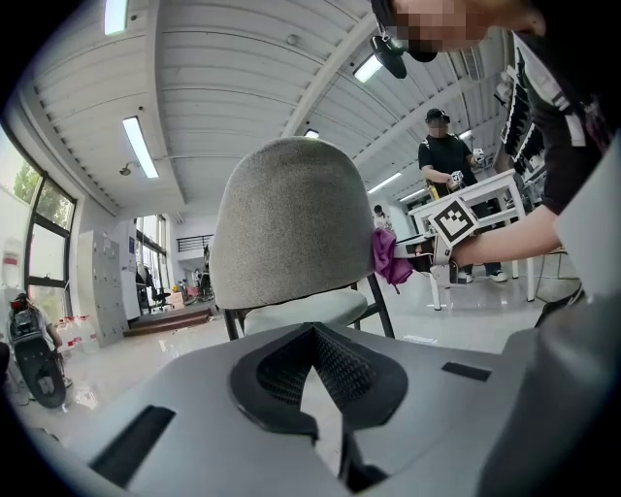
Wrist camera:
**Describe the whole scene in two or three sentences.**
A wide-angle view shows a bright indoor room with a white ceiling, strip lights and windows on the left. A chair with a rounded backrest stands in the middle, and a person on the right reaches toward it with a device that has a black-and-white square marker and is next to some purple fabric. Another person in a cap stands by a white table in the background.

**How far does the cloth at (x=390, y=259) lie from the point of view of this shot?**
approximately 304 mm

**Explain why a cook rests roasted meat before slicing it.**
Resting helps the meat keep more of its juices when it is sliced.

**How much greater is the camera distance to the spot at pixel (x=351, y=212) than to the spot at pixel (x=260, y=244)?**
approximately 36 mm

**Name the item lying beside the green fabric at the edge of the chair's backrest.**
The fabric beside the backrest is purple, not green, and a hand-held device with a black-and-white marker is next to it.

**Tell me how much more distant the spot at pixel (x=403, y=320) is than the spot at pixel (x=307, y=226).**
approximately 786 mm

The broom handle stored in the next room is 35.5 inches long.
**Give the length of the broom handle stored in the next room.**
The broom handle is 35.5 inches long.

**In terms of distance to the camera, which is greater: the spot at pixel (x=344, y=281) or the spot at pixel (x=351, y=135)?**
the spot at pixel (x=351, y=135)

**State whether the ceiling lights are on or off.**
They are on.

